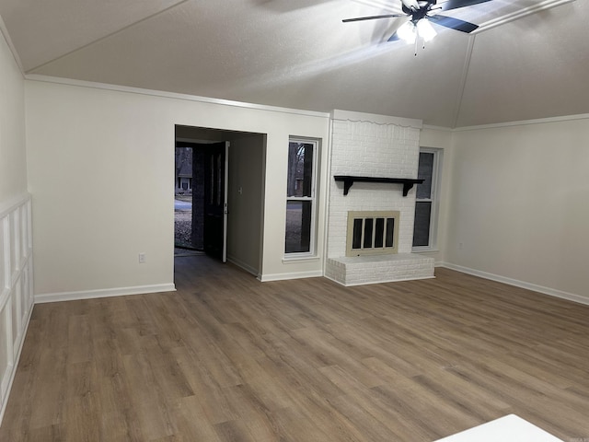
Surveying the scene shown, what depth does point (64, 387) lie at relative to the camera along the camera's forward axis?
103 inches

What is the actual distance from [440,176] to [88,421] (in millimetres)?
6011

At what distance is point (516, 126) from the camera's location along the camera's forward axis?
5.69m

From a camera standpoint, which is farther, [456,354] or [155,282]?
[155,282]

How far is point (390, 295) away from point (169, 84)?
352 centimetres

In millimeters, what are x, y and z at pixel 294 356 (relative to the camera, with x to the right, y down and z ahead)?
(4, 1064, 3211)

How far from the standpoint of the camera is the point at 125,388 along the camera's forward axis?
104 inches

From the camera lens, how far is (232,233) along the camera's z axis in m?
6.62

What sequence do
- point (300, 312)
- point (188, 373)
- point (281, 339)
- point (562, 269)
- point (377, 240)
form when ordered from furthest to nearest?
point (377, 240) > point (562, 269) > point (300, 312) > point (281, 339) > point (188, 373)

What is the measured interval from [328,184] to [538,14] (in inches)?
116

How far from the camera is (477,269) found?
630 centimetres

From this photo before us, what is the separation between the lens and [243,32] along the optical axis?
3701 millimetres

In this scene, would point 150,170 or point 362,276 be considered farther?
point 362,276

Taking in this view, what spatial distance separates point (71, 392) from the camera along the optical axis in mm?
2559

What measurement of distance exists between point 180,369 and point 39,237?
232cm

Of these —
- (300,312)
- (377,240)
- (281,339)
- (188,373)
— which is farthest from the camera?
(377,240)

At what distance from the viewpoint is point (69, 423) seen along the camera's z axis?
2254mm

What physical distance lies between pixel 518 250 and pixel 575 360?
103 inches

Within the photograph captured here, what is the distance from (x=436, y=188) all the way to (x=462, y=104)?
1.51 m

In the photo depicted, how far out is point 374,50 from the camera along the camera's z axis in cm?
429

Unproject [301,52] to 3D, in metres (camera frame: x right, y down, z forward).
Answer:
(0.07, -1.70, 4.11)

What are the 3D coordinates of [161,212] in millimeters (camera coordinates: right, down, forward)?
(-1525, -100, 4699)
